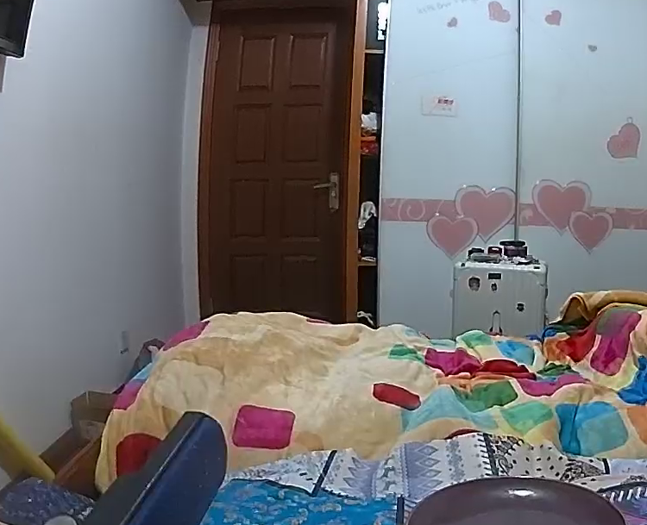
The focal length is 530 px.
Prompt: Let me check the distance from the point at (188, 206) to the colourful quilt at (489, 391). In feet, please. Just the number.
Response: 8.0

Prompt: What's the depth of the colourful quilt at (489, 391) in this frame? In feet, please. Just the number.
Response: 3.0

Prompt: If you stretched a string from the point at (510, 326) straight to the point at (171, 230), how long would it be? In feet, please. Just the number.
Response: 6.2

Prompt: Need depth of the point at (470, 336) from the camera. In feet, please. Just the number.
Response: 4.4

Prompt: What is the distance between the camera and the point at (510, 326)? In feet, please. Just the number.
Response: 6.2

Prompt: The point at (188, 206) is how far from the camera? In feet, please. Just the number.
Response: 9.9

Prompt: What's the depth of the point at (171, 230) in this frame? In feet, please. Just the number.
Response: 9.4

